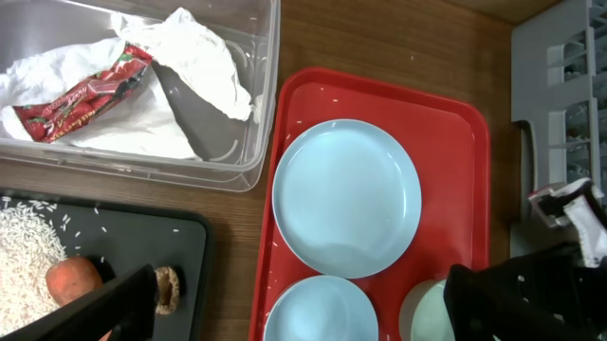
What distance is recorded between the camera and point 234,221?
0.34m

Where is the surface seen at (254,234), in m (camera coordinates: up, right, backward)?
(-0.071, -0.056, -0.347)

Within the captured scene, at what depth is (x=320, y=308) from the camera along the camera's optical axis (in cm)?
34.2

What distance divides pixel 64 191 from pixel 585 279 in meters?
0.48

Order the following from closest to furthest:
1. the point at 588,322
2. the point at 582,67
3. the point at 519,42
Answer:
the point at 588,322, the point at 582,67, the point at 519,42

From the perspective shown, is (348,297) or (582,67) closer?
(348,297)

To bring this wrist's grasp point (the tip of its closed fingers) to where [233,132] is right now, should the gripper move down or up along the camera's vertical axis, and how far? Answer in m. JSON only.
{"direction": "up", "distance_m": 0.078}

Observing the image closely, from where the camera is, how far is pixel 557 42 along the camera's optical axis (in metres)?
0.41

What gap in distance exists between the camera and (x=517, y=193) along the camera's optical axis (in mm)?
446

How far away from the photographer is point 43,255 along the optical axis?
29.3cm

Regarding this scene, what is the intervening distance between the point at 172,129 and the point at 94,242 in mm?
138

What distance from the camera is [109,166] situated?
0.31 metres

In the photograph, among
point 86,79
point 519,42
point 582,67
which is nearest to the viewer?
point 86,79

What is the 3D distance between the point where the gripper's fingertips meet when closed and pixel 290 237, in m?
0.25

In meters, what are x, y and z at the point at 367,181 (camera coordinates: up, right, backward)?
(-0.012, 0.079, -0.383)

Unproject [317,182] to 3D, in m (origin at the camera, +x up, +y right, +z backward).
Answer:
(-0.013, 0.015, -0.367)

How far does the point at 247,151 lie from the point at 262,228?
9.0cm

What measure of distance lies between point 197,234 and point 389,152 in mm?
246

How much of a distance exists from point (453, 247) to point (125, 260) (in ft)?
1.28

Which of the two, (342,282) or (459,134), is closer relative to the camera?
(342,282)

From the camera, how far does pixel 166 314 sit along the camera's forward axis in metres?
0.29

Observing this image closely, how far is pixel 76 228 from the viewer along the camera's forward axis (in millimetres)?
303

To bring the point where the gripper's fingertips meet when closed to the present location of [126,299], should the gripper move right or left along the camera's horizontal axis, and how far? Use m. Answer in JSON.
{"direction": "left", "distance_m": 0.045}

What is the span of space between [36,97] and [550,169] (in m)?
0.59

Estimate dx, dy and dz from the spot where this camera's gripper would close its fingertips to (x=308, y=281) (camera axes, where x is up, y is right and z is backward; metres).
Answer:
(-0.086, 0.006, -0.239)

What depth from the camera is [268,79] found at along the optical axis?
270mm

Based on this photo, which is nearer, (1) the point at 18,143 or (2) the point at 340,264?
(1) the point at 18,143
